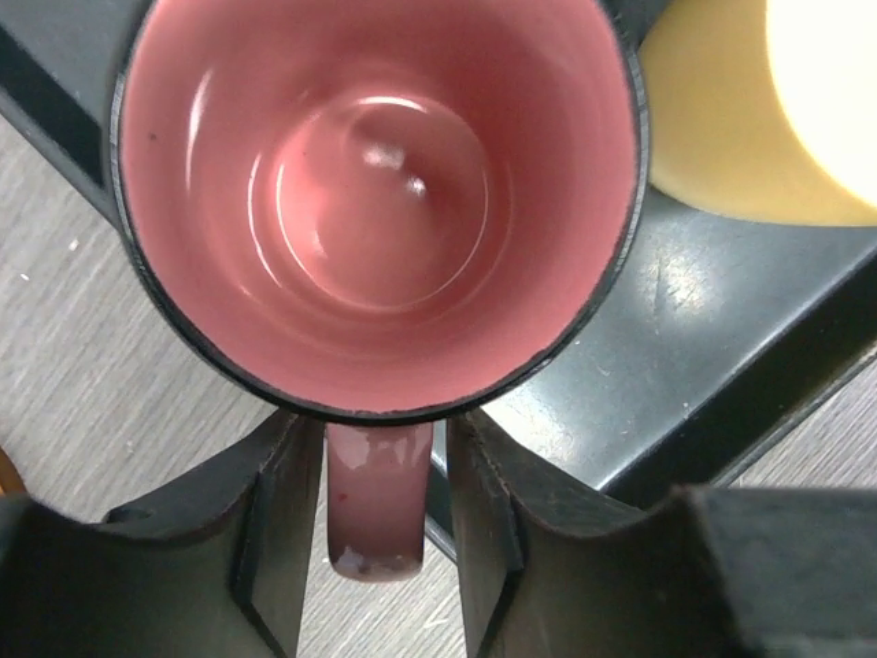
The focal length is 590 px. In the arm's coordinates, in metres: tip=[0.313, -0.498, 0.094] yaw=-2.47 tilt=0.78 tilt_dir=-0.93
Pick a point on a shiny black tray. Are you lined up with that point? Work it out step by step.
Shiny black tray: at (752, 309)
Spot straight below the gripper: (381, 403)
Offset right in the picture ~ 0.137 m
Offset up in the picture ~ 0.020 m
Picture right, in the arm's axes = (cos(yaw), sin(yaw)) = (cos(-2.47), sin(-2.47)) = (-0.783, -0.622)
Picture up, in the arm's axes = (-sin(yaw), cos(yaw)) = (0.622, -0.783)
Move = offset right * picture right + offset up * picture up = 0.137 * (-0.783, -0.622) + 0.020 * (0.622, -0.783) = (-0.095, -0.101) m
Target = tip + move = (0.313, -0.498) + (-0.095, -0.101) = (0.218, -0.599) m
Distance to move = sqrt((-0.095)**2 + (-0.101)**2) = 0.139 m
Lined up (within 0.02 m)? 0.139 >= 0.02, so no
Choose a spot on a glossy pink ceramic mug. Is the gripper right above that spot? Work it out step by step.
Glossy pink ceramic mug: at (377, 154)
Spot straight below the gripper: (381, 403)
Offset right in the picture ~ -0.001 m
Offset up in the picture ~ 0.055 m
Picture right, in the arm's axes = (cos(yaw), sin(yaw)) = (cos(-2.47), sin(-2.47)) = (-0.783, -0.622)
Picture up, in the arm's axes = (-sin(yaw), cos(yaw)) = (0.622, -0.783)
Move = offset right * picture right + offset up * picture up = -0.001 * (-0.783, -0.622) + 0.055 * (0.622, -0.783) = (0.035, -0.042) m
Target = tip + move = (0.313, -0.498) + (0.035, -0.042) = (0.348, -0.540) m
Distance to move = sqrt(0.035**2 + (-0.042)**2) = 0.055 m
Lined up (within 0.02 m)? 0.055 >= 0.02, so no
